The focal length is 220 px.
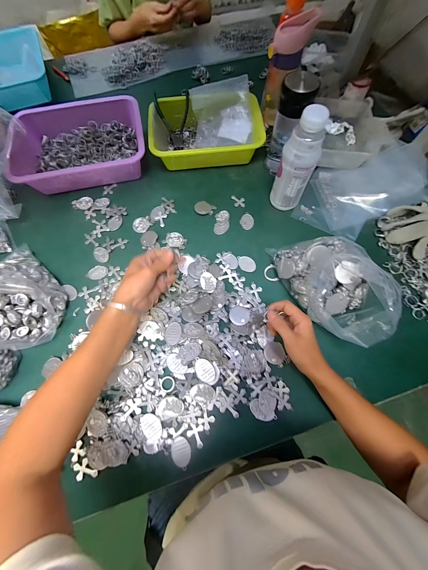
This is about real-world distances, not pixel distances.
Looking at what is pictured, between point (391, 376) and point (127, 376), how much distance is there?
0.47 meters

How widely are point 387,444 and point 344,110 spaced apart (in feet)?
2.54

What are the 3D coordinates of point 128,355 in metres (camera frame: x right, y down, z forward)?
(-0.155, 0.129, 0.394)

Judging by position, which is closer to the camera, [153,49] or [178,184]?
[178,184]

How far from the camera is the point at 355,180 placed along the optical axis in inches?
20.01

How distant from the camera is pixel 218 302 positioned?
0.42 m

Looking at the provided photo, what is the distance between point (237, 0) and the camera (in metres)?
1.34

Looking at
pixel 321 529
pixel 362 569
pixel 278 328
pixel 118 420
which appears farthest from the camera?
pixel 118 420

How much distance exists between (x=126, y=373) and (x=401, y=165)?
2.368ft

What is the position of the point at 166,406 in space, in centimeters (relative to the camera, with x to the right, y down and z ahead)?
(-8.0, 20.4, 36.3)

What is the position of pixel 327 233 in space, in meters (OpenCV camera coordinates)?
(0.256, -0.116, 0.487)

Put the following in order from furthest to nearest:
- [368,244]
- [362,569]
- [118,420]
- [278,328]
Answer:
1. [368,244]
2. [118,420]
3. [278,328]
4. [362,569]

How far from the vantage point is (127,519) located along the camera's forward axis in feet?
2.41

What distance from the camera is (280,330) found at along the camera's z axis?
0.32 m

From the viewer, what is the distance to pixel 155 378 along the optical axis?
0.39 meters

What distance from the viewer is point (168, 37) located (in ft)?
2.42

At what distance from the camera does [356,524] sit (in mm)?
188

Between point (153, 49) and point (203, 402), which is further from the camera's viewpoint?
point (153, 49)

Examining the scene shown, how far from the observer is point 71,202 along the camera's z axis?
0.52 metres

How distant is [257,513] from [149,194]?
1.913ft

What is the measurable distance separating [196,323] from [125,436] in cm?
21.1

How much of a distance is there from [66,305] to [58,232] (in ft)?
0.61
